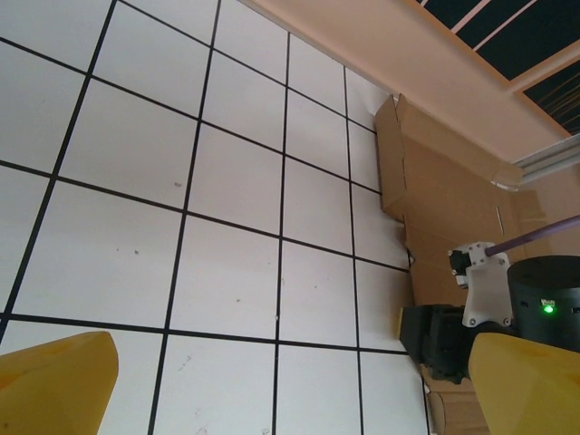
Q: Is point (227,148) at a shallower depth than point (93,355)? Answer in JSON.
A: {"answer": false}
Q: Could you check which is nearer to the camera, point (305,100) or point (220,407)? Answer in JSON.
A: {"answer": "point (220,407)"}
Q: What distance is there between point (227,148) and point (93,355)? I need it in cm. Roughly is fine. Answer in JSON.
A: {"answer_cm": 29}
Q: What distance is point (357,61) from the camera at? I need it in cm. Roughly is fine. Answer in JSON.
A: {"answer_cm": 56}
